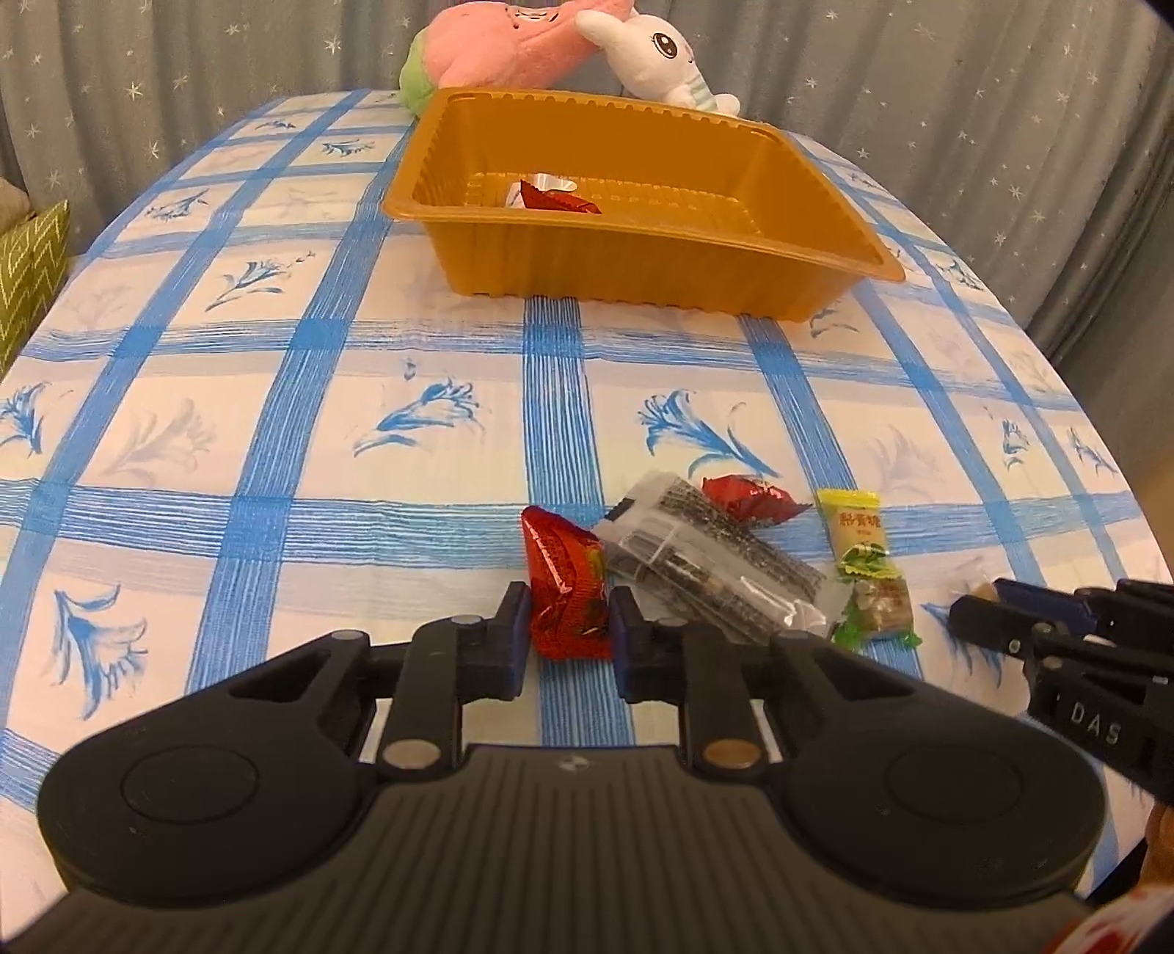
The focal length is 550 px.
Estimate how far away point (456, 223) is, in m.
0.222
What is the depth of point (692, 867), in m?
0.042
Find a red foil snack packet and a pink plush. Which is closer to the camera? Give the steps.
Red foil snack packet: at (565, 579), depth ≈ 14.9 cm
Pink plush: at (498, 44), depth ≈ 37.8 cm
Compare the depths: 14.9 < 37.8
Closer to the camera: red foil snack packet
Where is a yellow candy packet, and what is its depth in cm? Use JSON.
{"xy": [855, 531], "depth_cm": 19.6}
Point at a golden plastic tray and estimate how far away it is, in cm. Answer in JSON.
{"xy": [830, 220], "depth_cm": 29.7}
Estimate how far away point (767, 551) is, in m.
0.174
